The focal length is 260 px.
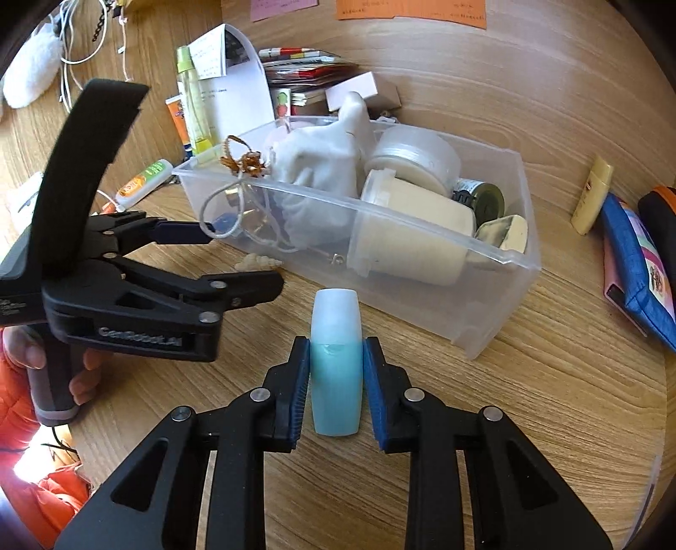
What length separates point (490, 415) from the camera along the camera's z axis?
0.205ft

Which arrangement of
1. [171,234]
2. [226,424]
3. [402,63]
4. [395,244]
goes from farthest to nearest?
[402,63] → [171,234] → [395,244] → [226,424]

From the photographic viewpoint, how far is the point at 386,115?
0.924ft

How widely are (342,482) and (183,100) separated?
0.465 metres

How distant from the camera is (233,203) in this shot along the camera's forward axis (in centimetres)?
16.4

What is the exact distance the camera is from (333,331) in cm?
11.5

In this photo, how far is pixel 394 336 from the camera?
0.498 ft

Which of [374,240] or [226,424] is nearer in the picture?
[226,424]

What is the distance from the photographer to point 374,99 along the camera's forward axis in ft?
0.831

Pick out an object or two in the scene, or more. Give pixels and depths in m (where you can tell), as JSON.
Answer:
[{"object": "crowded clear bin", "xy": [499, 305]}, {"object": "blue bottle", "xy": [336, 364], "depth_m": 0.111}]

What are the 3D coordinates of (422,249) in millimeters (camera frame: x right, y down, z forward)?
(38, -13, 106)

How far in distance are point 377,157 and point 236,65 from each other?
0.269 meters

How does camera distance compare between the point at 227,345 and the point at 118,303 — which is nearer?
the point at 118,303

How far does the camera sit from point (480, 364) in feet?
0.434

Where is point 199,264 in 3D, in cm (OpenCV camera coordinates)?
(-11.7, -1.5, 20.5)

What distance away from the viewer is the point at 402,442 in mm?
64

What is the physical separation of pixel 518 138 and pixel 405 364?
0.312 metres

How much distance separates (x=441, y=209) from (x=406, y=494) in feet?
0.490
